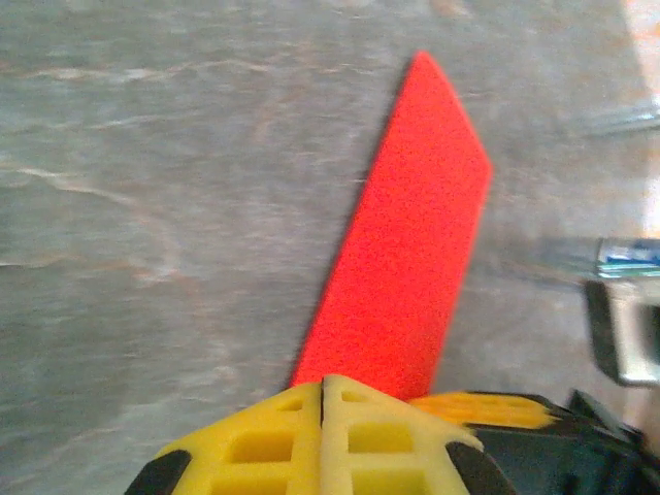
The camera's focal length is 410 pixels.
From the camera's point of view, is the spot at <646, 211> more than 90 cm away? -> No.
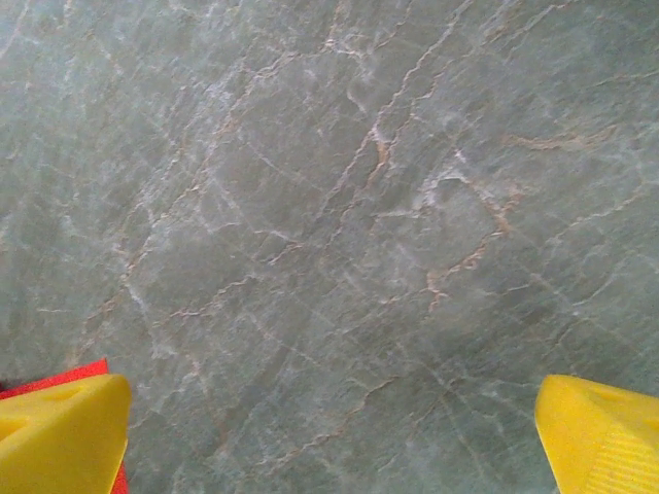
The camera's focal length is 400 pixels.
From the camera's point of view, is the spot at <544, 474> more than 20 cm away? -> No.
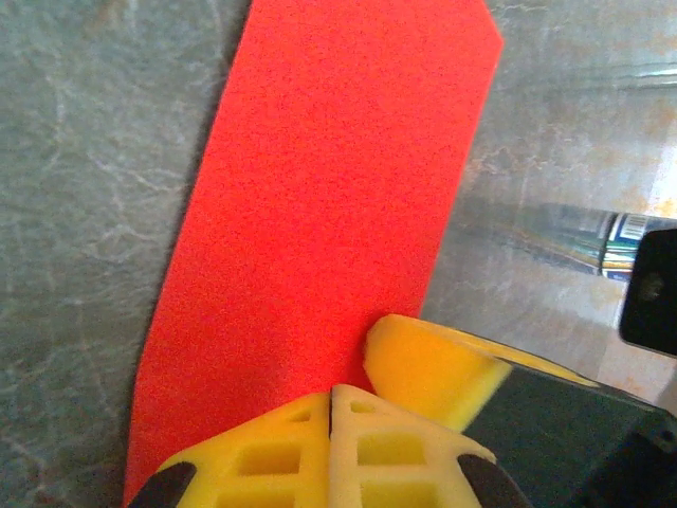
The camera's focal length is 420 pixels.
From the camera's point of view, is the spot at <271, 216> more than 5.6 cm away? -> Yes.
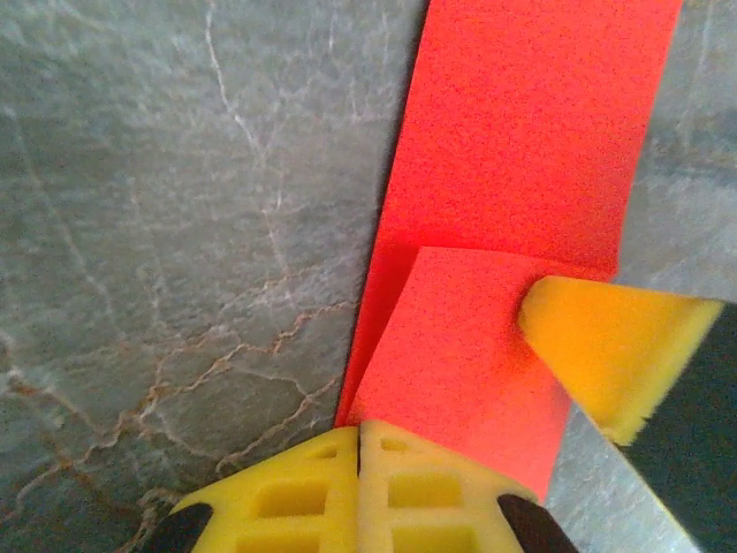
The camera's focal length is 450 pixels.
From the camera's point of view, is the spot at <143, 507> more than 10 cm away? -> No.
